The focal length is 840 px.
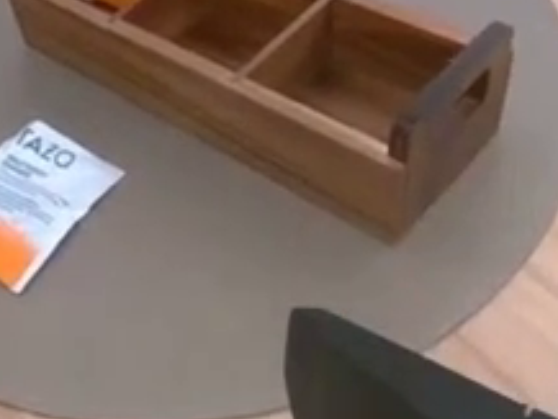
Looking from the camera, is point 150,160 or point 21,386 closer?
point 21,386

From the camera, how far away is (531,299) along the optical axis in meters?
0.351

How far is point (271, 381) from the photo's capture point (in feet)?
1.092

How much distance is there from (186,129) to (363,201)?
0.327 feet

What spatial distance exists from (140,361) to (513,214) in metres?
0.164

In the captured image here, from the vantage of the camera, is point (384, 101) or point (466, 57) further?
point (384, 101)

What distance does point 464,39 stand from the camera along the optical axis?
36.9cm

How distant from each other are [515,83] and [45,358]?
0.247m

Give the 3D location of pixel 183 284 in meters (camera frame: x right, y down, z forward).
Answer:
(-0.042, 0.032, 0.362)

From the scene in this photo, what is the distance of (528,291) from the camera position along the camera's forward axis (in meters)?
0.353

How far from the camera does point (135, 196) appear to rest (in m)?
0.392

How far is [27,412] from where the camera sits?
0.327 meters

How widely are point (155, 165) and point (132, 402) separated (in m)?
0.123

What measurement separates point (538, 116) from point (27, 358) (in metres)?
0.247

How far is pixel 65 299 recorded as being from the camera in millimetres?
359

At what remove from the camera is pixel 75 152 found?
40.5 centimetres

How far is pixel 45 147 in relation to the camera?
408mm

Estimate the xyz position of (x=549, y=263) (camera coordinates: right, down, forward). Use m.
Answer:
(0.100, 0.021, 0.361)

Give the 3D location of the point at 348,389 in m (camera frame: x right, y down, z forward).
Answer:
(0.007, 0.019, 0.094)
